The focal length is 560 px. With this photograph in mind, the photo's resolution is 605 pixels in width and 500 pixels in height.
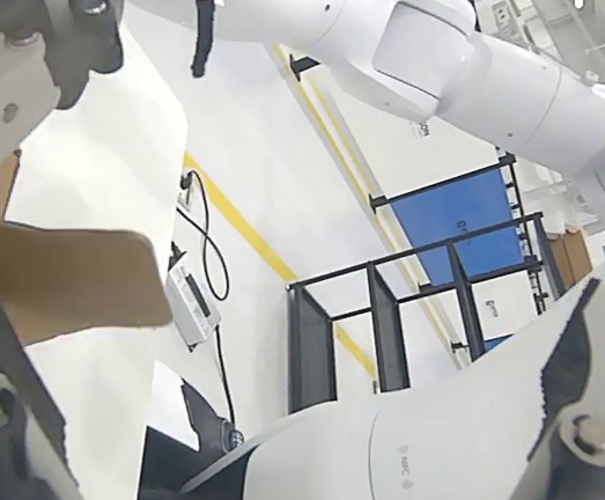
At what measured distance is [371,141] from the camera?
3.949 m

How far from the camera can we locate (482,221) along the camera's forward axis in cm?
404.4

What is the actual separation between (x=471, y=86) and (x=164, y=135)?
1.237 feet

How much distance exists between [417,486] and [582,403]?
0.445 meters

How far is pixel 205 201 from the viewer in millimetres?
1984

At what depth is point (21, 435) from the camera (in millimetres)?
80

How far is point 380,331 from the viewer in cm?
209.1

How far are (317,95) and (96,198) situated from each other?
3.343m

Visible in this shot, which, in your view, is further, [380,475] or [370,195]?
[370,195]

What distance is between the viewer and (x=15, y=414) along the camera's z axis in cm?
8.1

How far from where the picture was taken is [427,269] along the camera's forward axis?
405.0cm

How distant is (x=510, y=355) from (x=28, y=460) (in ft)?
1.565

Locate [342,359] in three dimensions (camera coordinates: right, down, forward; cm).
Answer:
(20.3, 54.8, 278.0)

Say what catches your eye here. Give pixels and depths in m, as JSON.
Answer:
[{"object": "black metal rack", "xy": [388, 316], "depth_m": 2.227}]

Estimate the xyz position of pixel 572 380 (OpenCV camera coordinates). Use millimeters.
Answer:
(48, 23, 98)

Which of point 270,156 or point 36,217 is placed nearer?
point 36,217

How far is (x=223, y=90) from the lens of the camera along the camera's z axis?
244.4cm

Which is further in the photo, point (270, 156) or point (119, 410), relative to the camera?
point (270, 156)
